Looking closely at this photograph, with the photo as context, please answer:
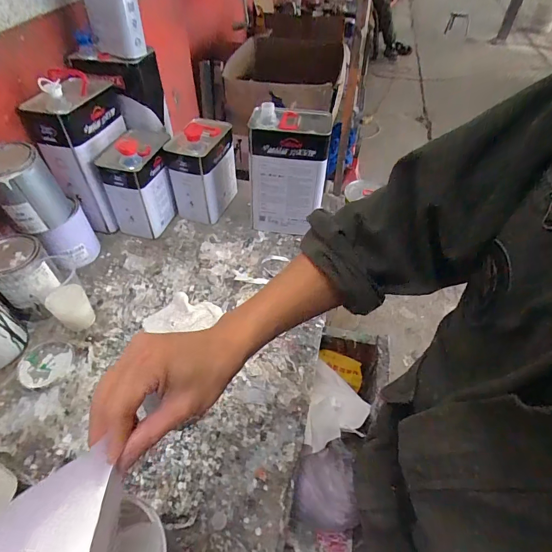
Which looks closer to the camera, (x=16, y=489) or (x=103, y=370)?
(x=16, y=489)

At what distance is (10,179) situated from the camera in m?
0.61

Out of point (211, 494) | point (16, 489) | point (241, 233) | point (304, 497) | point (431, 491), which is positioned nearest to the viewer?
point (431, 491)

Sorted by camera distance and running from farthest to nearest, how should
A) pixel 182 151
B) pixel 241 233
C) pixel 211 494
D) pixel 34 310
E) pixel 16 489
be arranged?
pixel 241 233
pixel 182 151
pixel 34 310
pixel 211 494
pixel 16 489

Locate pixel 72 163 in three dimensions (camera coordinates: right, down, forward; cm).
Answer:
(-41.9, -23.1, 74.5)

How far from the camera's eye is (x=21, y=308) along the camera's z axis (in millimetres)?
673

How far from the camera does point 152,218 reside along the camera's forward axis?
0.83 metres

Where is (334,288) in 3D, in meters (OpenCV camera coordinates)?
(0.056, 0.012, 0.347)

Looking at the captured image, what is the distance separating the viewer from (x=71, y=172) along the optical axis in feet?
2.50

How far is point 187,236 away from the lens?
87.7cm

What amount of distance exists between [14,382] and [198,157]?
0.55 meters

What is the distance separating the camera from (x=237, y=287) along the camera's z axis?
763 mm

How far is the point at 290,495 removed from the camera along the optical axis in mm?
513

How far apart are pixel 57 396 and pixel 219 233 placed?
1.563ft

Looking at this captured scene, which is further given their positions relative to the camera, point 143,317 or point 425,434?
point 143,317

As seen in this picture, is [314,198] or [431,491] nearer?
[431,491]

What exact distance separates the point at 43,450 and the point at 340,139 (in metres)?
1.12

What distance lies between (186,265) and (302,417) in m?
0.42

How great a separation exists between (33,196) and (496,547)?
78.0 centimetres

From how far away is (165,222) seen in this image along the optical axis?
865mm

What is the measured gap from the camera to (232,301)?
0.73 metres

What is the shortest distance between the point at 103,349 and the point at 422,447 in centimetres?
56.9

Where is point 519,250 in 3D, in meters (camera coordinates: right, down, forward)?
(0.167, -0.018, 0.249)
